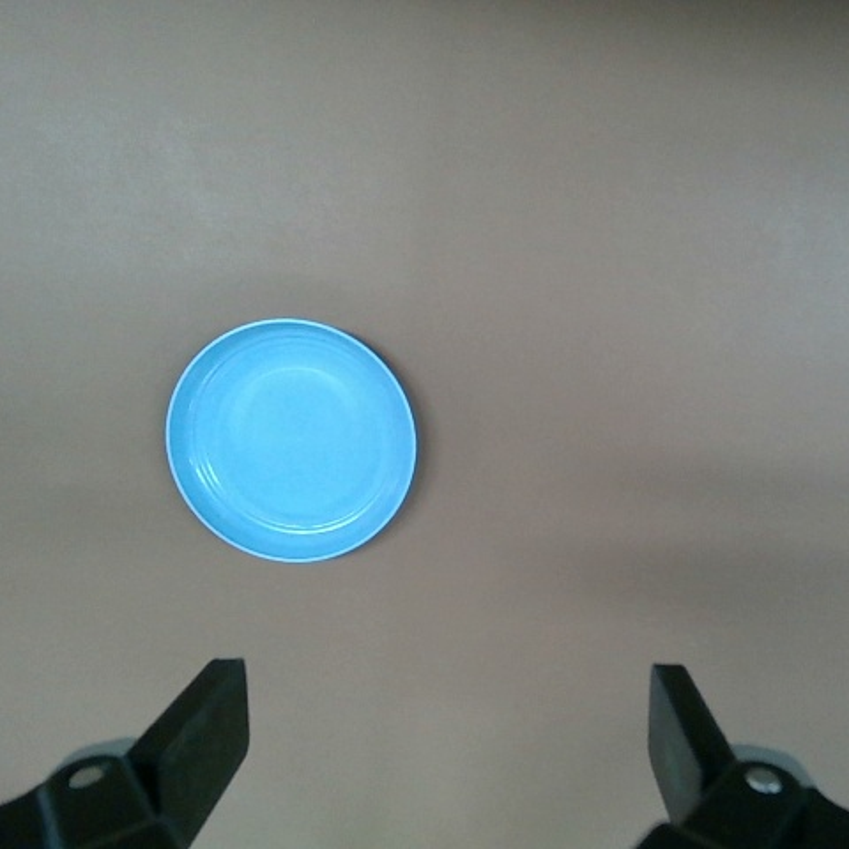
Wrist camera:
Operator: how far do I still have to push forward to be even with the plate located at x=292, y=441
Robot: 406 millimetres
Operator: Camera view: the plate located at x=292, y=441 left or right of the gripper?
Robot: left
